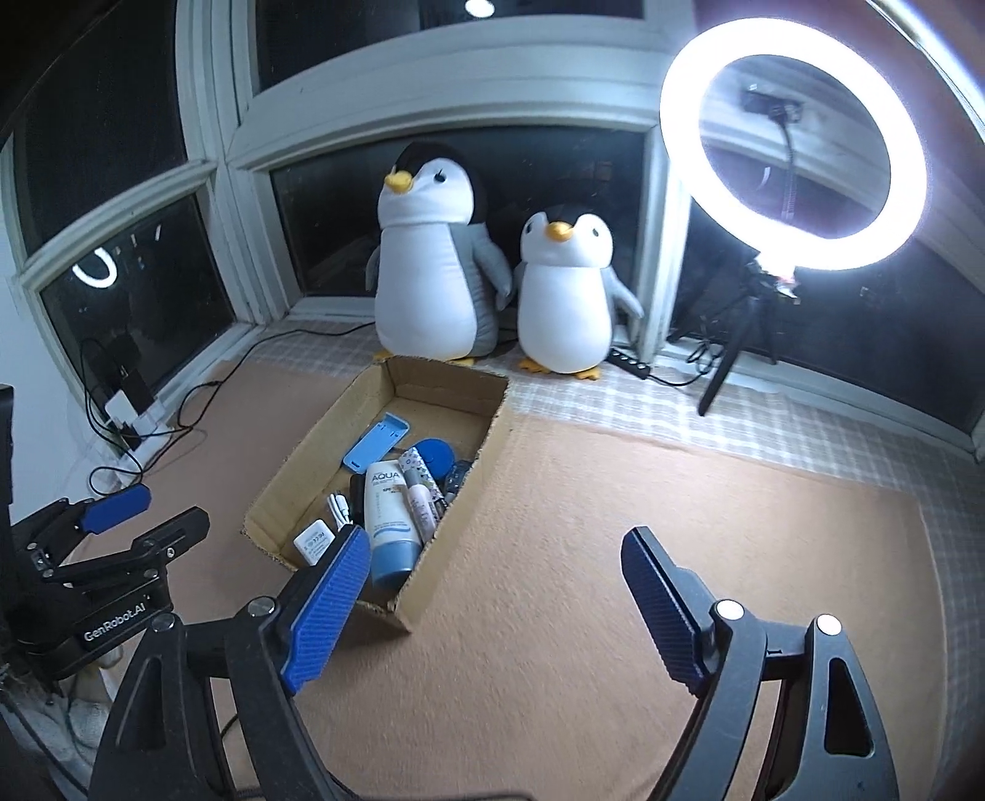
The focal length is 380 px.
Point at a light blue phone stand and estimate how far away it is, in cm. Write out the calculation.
Position in the image: (373, 445)
Edge pixels: (349, 469), (401, 418)
Span in the image = √((401 − 349)² + (469 − 418)²) = 73 px
True span ≈ 8.1 cm
Depth = focal length × true span / span in the image = 380 × 8.1 / 73 = 42.2 cm
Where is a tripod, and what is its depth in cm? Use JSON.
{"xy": [756, 312], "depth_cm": 34.8}
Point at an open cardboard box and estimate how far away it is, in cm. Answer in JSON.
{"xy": [486, 443], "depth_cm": 32.9}
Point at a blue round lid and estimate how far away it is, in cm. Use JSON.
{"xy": [436, 455], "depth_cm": 37.3}
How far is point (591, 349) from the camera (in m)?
0.444
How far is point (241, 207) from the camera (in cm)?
50.3
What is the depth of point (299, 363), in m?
0.554
